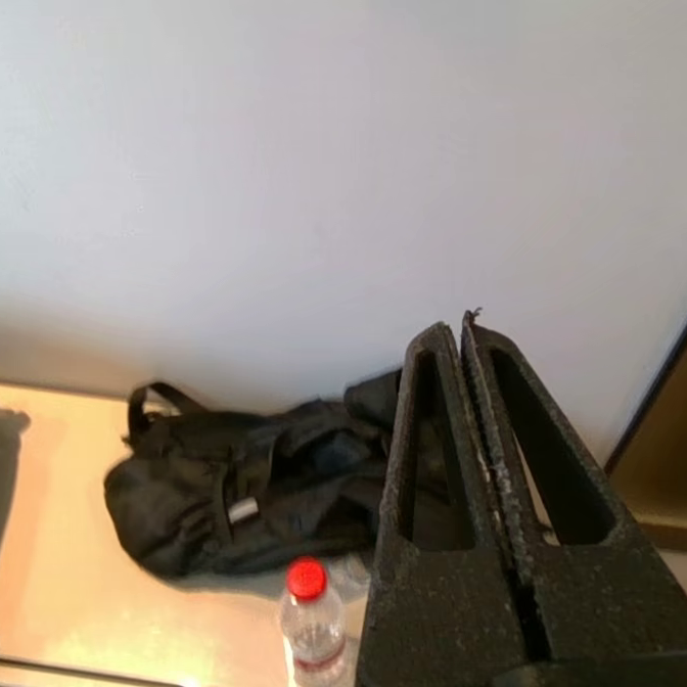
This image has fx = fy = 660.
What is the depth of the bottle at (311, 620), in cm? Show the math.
True span ≈ 5.9 cm
Edges: (280, 622), (344, 619)
Span in pixels = √((344 − 280)² + (622 − 619)²) = 64 px
Depth = focal length × true span / span in pixels = 660 × 5.9 / 64 = 60.8 cm
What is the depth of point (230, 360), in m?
0.886
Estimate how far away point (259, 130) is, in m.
0.621
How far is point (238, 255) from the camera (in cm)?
74.2
